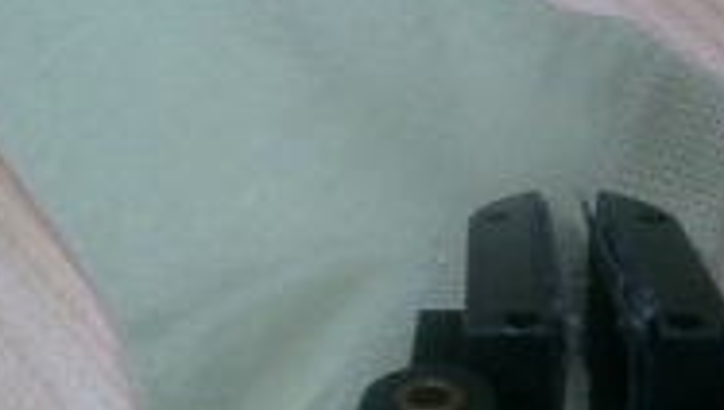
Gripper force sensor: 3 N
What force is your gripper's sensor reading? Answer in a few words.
3 N

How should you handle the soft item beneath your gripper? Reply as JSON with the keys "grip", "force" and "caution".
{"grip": "pinch a fold or edge of the fabric between both fingers", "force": "gentle but firm enough that it does not slip", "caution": "lift slowly and avoid snagging or stretching the knit"}

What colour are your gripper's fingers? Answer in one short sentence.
My gripper's fingers are black.

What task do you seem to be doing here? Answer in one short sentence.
I seem to be about to grasp or move a piece of fabric lying on a surface.

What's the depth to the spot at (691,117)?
I'd estimate 3.9 in.

